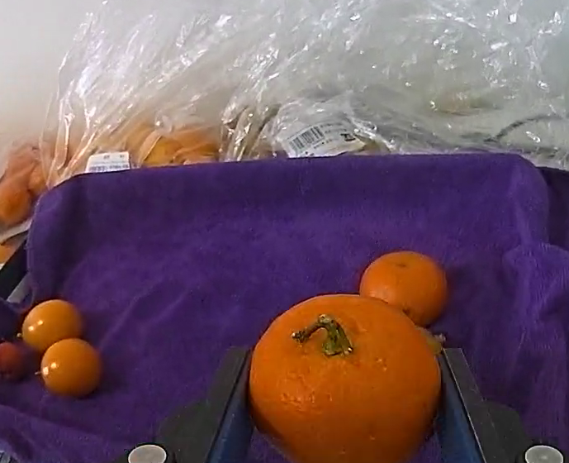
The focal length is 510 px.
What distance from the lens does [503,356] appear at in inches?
7.94

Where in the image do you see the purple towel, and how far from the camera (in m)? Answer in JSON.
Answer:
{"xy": [253, 240], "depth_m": 0.318}

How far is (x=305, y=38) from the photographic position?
0.370 meters

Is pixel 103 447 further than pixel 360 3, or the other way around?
pixel 360 3

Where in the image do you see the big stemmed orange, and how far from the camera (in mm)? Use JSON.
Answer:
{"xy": [344, 397], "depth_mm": 90}

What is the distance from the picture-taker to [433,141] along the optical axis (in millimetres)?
319

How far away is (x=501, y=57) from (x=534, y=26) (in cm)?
3.5

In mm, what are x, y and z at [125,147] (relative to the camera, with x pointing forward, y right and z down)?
(398, -130, -67)

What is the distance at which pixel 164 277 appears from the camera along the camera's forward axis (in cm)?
31.0

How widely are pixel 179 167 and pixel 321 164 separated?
10.4cm

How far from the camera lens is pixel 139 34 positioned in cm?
39.0

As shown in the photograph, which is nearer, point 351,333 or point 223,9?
point 351,333

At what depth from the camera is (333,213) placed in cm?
31.4

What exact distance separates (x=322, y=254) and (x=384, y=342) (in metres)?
0.196

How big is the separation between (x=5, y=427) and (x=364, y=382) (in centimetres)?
20.4

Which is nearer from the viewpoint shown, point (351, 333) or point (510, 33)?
point (351, 333)

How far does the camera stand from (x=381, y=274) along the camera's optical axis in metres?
0.227

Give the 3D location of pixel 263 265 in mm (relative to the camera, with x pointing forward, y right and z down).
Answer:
(297, -12, 20)

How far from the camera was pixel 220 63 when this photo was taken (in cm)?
40.1
